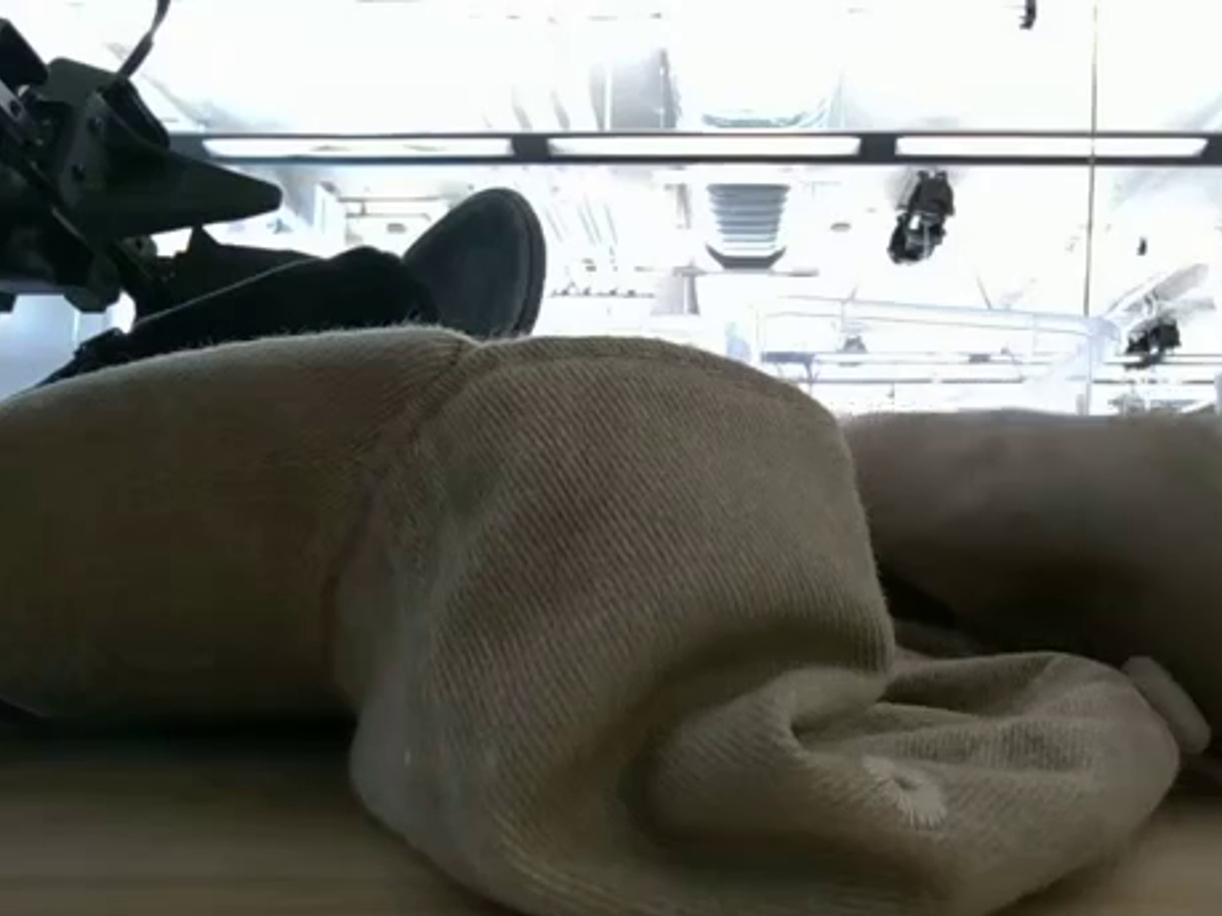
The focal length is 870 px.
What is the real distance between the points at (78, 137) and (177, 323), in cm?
9.1
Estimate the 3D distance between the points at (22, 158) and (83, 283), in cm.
6.9
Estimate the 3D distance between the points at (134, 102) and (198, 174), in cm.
9.2
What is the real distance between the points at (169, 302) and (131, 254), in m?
0.026
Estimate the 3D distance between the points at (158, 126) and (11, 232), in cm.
10.1
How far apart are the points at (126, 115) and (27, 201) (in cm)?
7.4
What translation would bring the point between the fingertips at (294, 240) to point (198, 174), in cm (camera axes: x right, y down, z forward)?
-2.5, -2.0, -3.1
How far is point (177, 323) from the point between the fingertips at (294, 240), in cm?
7.3
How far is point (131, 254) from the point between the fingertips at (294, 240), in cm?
7.8
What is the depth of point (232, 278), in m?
0.418
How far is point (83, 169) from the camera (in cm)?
34.8
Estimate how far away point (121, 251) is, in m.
0.399
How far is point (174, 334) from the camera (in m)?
0.416
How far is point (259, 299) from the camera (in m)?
0.415
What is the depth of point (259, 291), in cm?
41.3
